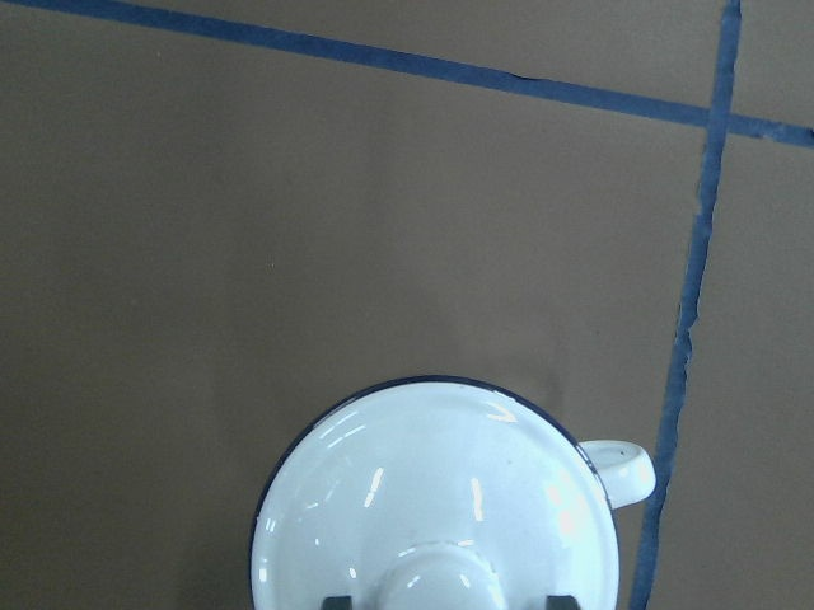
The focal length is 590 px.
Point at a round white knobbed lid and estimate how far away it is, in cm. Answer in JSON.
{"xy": [434, 502], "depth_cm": 16.9}
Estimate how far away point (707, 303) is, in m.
0.282
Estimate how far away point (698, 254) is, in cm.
28.3
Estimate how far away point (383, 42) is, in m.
0.286
